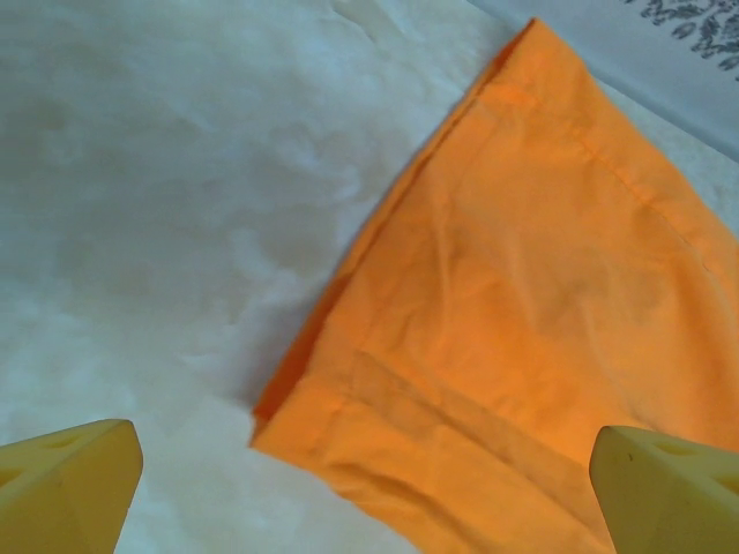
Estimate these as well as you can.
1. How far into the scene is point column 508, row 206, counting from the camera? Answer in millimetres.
roughly 251 mm
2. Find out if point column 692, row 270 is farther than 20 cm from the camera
yep
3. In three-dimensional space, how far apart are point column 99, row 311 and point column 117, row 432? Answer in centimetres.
roughly 9.4 cm
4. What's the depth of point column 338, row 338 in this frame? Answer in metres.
roughly 0.187 m
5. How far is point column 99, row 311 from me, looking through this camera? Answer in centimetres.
roughly 16.6 cm
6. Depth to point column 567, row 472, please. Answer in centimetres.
roughly 21.7 cm
